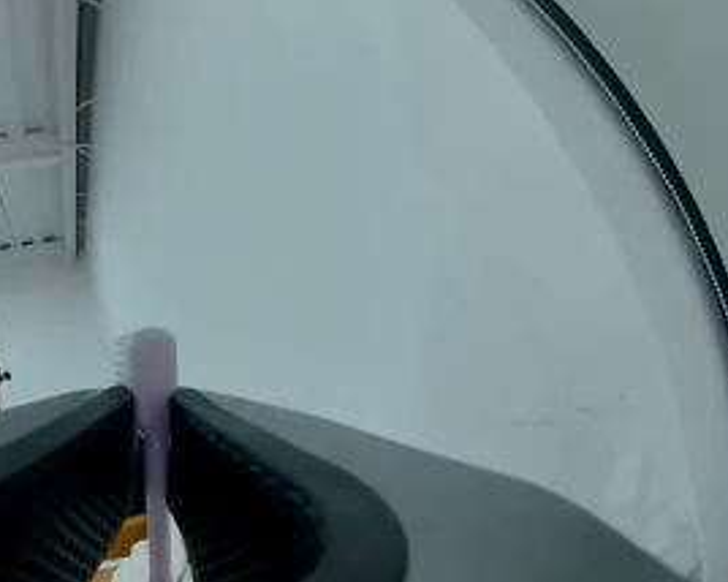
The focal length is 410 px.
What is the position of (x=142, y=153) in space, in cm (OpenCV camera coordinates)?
(-71.4, -45.6, 118.5)

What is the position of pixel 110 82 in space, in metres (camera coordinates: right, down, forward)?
(-1.003, -0.874, 1.341)

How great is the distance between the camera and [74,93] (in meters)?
1.60

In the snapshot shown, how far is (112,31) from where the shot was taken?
115.1 cm

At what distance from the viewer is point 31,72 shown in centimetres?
147.5

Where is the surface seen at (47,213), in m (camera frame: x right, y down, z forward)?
(-2.863, -0.642, 2.980)

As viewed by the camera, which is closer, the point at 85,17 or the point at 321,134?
the point at 321,134

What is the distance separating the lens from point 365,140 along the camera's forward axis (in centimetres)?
47.1

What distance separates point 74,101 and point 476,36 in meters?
2.22

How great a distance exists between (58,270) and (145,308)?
117.46 inches

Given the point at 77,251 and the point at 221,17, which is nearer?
the point at 221,17

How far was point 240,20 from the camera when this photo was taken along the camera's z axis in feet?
1.86

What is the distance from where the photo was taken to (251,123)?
2.095ft

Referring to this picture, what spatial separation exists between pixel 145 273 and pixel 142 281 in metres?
0.10

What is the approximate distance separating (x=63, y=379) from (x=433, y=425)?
4.23m

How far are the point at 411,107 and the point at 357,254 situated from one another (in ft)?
0.64

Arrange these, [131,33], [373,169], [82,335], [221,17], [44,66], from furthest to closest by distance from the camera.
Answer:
[82,335]
[44,66]
[131,33]
[221,17]
[373,169]

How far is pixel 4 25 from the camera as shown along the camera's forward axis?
1.13 meters

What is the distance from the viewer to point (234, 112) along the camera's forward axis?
66.4 centimetres

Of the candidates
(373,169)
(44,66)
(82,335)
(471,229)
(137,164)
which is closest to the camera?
(471,229)

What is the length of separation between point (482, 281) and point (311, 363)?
0.34 metres

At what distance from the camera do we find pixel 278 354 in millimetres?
759

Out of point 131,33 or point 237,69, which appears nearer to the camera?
point 237,69
